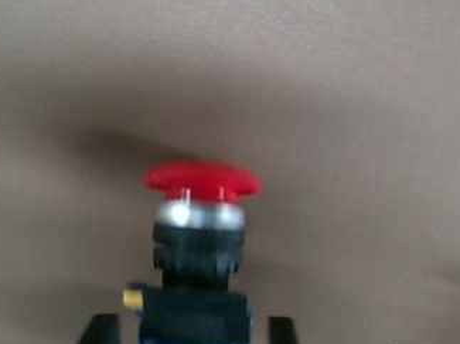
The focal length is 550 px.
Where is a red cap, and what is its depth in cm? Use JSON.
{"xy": [201, 181], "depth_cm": 16.4}
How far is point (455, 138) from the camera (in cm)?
19.9
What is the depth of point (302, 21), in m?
0.187
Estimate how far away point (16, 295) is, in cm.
20.2
